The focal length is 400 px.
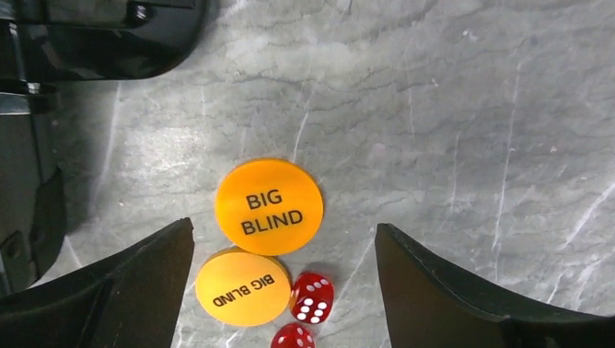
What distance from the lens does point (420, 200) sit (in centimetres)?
18.4

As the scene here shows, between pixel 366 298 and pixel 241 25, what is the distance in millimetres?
145

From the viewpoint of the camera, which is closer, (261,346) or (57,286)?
(57,286)

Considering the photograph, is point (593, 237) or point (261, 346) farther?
point (261, 346)

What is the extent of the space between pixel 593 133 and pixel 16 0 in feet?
0.706

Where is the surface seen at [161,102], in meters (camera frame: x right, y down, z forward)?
(-0.060, -0.029, 0.162)

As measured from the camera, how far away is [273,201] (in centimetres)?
17.9

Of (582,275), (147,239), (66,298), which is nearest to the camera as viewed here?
(66,298)

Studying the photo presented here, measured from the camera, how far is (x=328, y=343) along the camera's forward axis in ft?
0.724

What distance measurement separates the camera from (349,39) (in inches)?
6.07

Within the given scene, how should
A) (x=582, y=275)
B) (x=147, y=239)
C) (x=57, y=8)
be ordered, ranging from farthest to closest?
(x=582, y=275) → (x=57, y=8) → (x=147, y=239)

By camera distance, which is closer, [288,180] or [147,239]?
[147,239]

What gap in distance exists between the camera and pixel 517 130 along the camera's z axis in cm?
17.1

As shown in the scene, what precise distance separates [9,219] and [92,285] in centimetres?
7.9

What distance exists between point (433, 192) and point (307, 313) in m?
0.081

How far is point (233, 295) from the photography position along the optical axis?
0.200m

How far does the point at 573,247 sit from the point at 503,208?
0.045 meters

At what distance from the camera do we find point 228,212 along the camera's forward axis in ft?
0.591

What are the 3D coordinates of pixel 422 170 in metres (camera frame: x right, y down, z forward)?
(0.050, -0.001, 0.178)

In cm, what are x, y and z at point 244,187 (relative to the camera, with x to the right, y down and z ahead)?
(-2.8, 0.6, 17.6)

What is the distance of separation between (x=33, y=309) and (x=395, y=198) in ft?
0.482

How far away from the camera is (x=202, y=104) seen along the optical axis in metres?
0.163

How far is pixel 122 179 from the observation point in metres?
0.176
